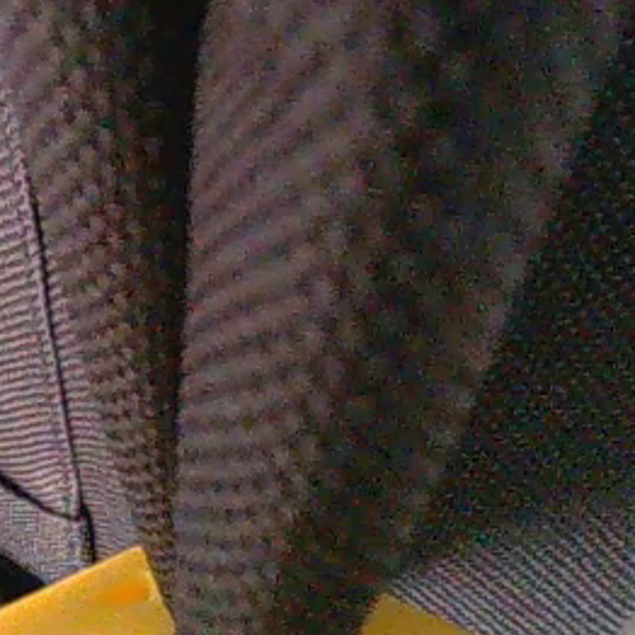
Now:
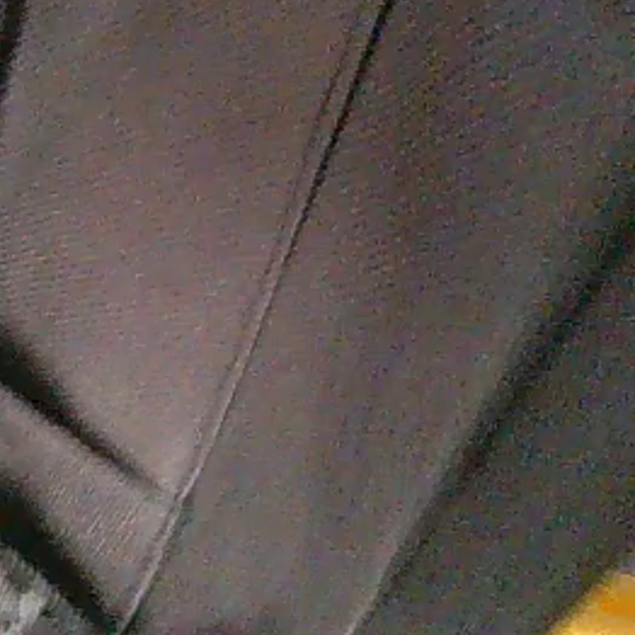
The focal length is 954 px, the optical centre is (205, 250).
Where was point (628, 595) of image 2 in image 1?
on the gripper
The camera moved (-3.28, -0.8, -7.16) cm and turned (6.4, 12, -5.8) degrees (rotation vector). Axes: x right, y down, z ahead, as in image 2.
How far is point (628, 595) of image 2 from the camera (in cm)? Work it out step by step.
Match in image 1: it moves with the camera, so can't triangulate
Depth by eye ≈ 8.1 cm
